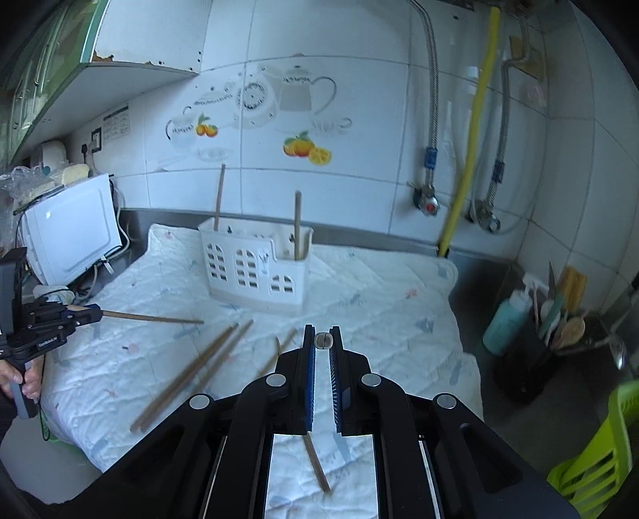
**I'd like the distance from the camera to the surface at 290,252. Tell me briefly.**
43.5cm.

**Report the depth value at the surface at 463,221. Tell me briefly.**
About 43.9cm from the camera.

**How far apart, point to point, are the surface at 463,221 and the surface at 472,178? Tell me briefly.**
9.5cm

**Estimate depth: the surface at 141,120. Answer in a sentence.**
It's 45.4cm away.

